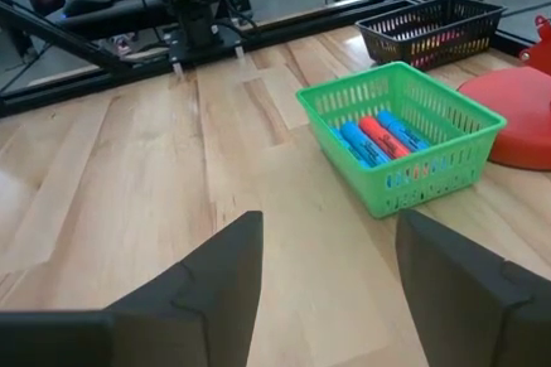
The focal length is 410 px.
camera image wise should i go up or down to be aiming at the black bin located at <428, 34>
Up
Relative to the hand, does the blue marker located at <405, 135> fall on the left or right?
Right
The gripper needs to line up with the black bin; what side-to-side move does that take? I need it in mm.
Right: 147 millimeters
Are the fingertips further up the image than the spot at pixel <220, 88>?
No
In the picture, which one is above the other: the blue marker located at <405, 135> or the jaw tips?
The blue marker located at <405, 135>
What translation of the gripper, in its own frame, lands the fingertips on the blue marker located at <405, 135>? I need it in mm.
Right: 88 millimeters, down: 53 millimeters and forward: 249 millimeters
